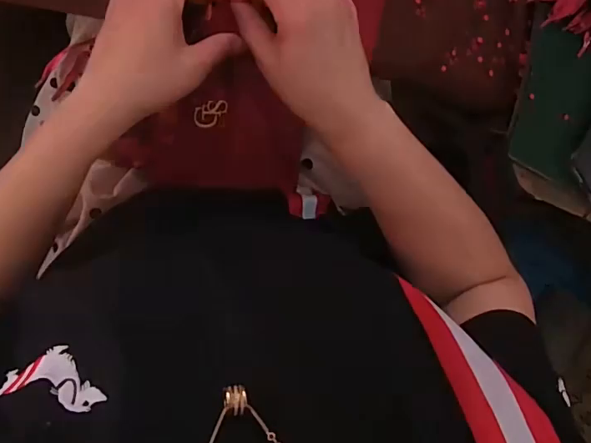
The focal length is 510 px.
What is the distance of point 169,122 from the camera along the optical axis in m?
0.441

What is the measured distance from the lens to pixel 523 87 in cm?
43.2

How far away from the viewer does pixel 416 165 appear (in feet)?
1.156

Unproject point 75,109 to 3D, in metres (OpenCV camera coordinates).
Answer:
(-0.134, -0.070, 0.291)

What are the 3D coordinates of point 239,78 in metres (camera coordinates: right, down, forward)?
(-0.048, -0.127, 0.446)

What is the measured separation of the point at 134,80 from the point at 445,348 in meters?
0.242

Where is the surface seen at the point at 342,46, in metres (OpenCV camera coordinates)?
(0.033, -0.108, 0.310)

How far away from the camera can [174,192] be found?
1.490 feet

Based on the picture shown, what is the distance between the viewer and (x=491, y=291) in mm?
367

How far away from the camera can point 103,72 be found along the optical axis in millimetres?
293

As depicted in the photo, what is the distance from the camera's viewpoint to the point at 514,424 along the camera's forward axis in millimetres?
217

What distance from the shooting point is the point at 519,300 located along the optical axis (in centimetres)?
36.9

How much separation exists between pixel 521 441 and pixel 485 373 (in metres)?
0.046

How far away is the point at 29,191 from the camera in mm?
288
